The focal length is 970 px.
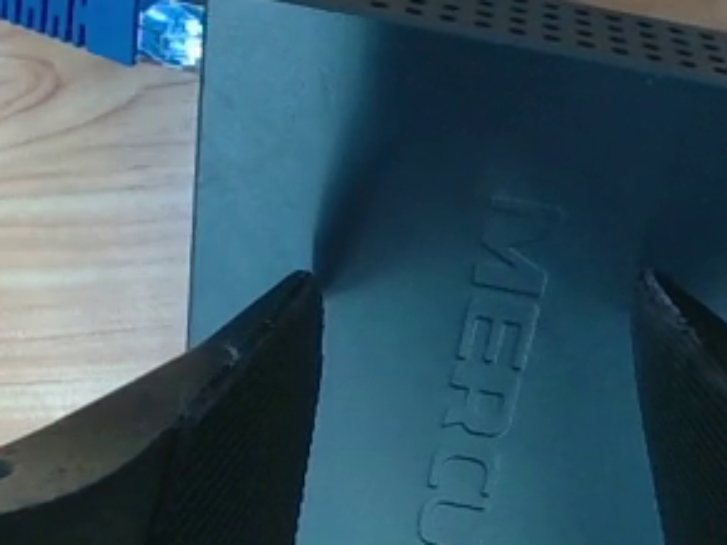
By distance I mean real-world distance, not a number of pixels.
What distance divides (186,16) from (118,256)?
0.200ft

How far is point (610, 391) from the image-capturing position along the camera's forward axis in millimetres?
157

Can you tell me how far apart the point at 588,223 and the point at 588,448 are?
0.04 meters

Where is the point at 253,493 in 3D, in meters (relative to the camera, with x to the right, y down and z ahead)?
(-0.012, 0.024, 0.112)

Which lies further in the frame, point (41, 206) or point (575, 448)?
point (41, 206)

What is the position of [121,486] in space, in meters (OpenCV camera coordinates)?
(-0.018, 0.016, 0.077)

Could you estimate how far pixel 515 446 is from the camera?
165 mm

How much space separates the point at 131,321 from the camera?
19.9cm

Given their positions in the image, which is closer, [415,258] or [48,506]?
[48,506]

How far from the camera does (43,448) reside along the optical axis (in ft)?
0.29

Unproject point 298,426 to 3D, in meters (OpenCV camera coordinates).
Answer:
(-0.008, 0.020, 0.135)

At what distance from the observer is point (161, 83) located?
169 millimetres

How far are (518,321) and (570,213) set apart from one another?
0.065ft

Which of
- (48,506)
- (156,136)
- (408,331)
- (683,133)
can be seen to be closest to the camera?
(48,506)

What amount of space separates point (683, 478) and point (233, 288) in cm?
7.7

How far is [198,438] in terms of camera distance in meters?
0.09

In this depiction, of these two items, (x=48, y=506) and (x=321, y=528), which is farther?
(x=321, y=528)

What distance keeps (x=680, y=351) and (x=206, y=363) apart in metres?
0.06

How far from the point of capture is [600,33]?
0.14 m

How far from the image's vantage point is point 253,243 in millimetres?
153

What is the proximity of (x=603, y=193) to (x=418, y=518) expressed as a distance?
0.07 m

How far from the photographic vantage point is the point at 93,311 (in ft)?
0.65

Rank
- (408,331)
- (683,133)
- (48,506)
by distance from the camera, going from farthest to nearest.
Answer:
1. (408,331)
2. (683,133)
3. (48,506)
